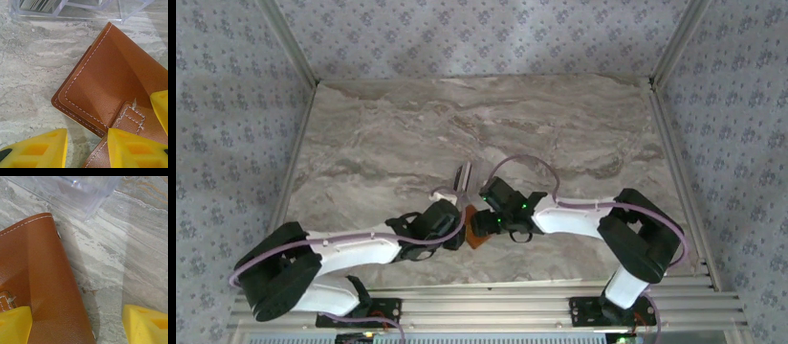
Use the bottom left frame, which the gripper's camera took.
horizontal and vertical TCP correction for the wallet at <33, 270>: 0.029 m left, 0.027 m up
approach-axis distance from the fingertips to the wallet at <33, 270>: 0.010 m
